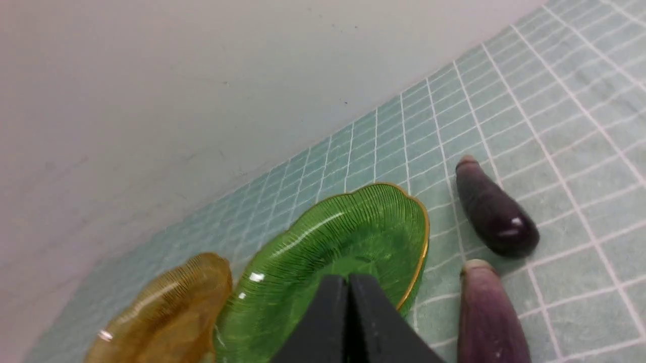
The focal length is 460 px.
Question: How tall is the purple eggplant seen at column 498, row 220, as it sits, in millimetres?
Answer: 38 mm

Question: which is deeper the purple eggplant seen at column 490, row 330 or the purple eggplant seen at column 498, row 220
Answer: the purple eggplant seen at column 498, row 220

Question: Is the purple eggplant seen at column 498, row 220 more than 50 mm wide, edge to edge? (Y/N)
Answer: N

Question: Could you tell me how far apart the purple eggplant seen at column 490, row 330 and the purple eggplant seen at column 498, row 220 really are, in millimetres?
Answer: 97 mm

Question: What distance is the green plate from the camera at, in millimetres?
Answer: 495 mm

